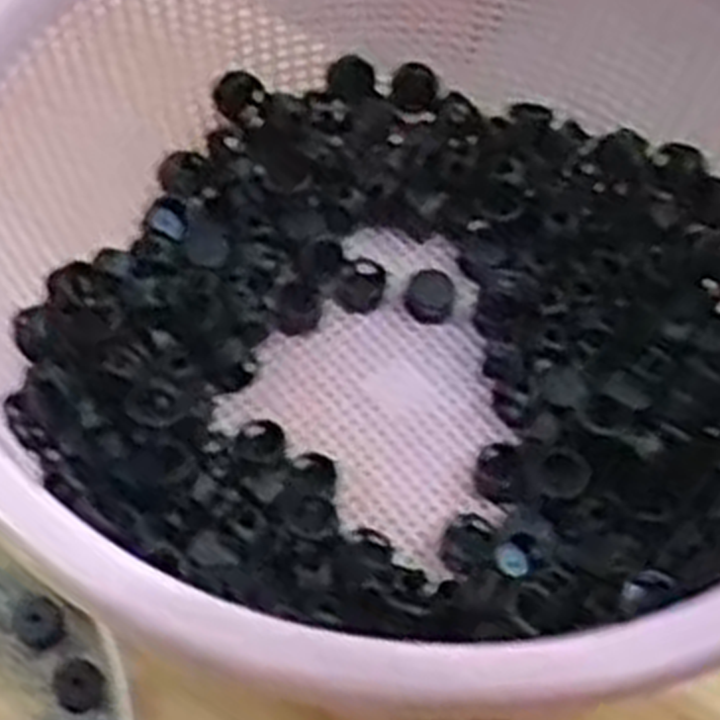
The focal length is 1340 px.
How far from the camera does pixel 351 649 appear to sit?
0.276 metres

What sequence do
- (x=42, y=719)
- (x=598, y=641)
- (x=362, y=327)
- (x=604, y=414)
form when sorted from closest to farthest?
(x=598, y=641) < (x=42, y=719) < (x=604, y=414) < (x=362, y=327)

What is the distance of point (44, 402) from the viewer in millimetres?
389

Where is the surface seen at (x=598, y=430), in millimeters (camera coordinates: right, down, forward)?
(71, 21, 399)

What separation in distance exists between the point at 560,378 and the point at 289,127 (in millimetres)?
131

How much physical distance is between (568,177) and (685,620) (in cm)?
20.9

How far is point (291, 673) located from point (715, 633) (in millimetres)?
90

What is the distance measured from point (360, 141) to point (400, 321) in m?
0.073

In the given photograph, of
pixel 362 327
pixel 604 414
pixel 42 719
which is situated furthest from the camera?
pixel 362 327

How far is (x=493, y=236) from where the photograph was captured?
1.485ft

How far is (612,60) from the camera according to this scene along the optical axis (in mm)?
455

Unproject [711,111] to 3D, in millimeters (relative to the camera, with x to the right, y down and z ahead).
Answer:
(114, -81, 443)

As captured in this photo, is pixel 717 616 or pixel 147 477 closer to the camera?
pixel 717 616

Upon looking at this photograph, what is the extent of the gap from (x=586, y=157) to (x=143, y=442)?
180mm

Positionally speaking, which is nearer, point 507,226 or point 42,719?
point 42,719

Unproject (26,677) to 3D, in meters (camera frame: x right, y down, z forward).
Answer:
(-0.092, 0.088, 0.365)

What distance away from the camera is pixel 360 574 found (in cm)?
37.6

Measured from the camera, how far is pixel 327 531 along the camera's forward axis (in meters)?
0.381

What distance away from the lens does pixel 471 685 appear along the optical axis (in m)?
0.270

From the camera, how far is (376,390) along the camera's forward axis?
16.97 inches

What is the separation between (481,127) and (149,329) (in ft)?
0.463

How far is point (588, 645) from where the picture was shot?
276 millimetres

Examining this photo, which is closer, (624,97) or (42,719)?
(42,719)
